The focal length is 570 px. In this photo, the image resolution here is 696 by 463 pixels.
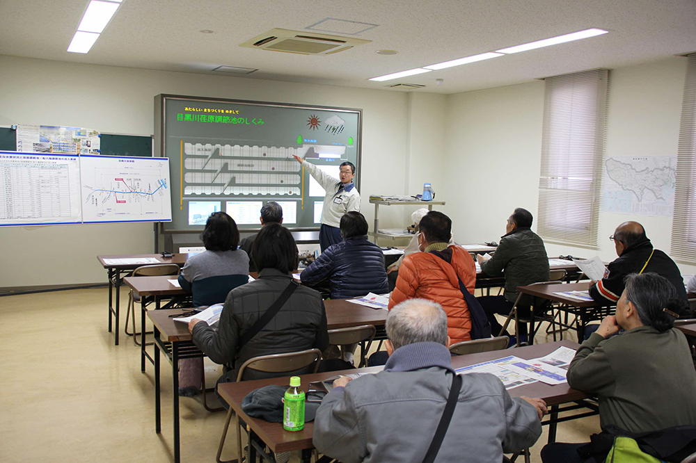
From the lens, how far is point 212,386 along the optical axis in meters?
4.01

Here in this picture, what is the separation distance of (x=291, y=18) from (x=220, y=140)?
284 centimetres

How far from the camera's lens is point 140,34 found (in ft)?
16.8

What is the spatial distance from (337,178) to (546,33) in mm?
3479

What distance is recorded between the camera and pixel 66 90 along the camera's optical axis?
662cm

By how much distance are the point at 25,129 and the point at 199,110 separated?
6.34ft

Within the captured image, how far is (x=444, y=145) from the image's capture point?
8898mm

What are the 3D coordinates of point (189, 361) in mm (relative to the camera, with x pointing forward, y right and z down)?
(3754, -1045, 862)

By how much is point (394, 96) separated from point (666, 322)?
273 inches

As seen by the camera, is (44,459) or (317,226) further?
(317,226)

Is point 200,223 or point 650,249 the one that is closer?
point 650,249

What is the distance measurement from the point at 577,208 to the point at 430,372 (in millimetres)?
5916

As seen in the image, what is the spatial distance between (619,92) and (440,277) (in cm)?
452

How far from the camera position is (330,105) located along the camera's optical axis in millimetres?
8117

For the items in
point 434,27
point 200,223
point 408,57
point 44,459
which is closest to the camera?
point 44,459

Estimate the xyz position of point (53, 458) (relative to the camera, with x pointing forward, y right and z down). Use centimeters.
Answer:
(291, -151, 116)

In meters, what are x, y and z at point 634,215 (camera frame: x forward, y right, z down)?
(6.16, 3.11, -0.17)

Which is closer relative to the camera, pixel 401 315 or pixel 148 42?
pixel 401 315

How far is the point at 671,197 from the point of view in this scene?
19.1ft

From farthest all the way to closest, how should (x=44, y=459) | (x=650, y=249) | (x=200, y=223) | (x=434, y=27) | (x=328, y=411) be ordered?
(x=200, y=223) → (x=434, y=27) → (x=650, y=249) → (x=44, y=459) → (x=328, y=411)

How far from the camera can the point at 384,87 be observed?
26.6ft

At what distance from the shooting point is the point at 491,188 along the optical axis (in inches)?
317

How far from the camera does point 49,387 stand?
12.7ft
